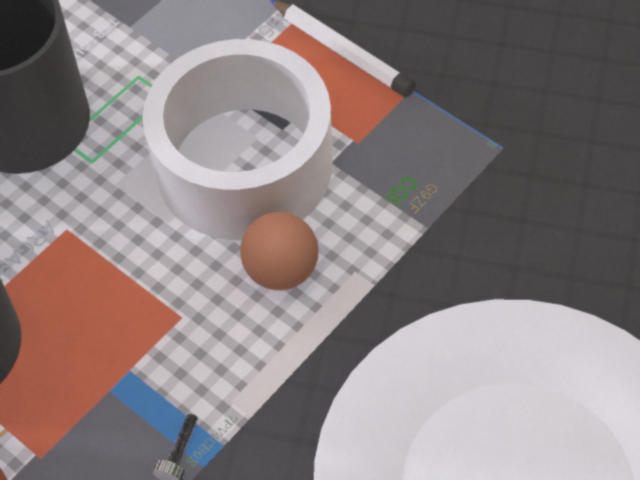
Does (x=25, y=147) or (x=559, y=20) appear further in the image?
(x=559, y=20)

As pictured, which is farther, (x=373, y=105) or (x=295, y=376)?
(x=373, y=105)

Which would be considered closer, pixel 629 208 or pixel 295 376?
pixel 295 376

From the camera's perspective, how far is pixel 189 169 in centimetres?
68.6

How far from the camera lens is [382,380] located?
661 millimetres

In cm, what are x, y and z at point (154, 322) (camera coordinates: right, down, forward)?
(-8.4, 4.2, 69.6)

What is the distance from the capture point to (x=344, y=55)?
0.776 metres

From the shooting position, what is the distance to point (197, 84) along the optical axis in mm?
734

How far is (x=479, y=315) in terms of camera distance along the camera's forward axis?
677 mm

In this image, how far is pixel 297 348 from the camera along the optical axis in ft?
2.248

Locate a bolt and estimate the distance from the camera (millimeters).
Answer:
(177, 452), 648 millimeters

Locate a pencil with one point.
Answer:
[347,49]

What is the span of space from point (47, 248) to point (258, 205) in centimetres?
11.8

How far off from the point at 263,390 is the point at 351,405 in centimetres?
4.8

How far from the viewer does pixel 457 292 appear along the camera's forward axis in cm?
70.0

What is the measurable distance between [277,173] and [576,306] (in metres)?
0.166

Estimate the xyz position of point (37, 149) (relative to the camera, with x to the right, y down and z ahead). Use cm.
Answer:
(-15.1, -4.8, 73.3)

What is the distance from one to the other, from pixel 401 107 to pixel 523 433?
0.675 feet

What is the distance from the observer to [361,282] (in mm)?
704
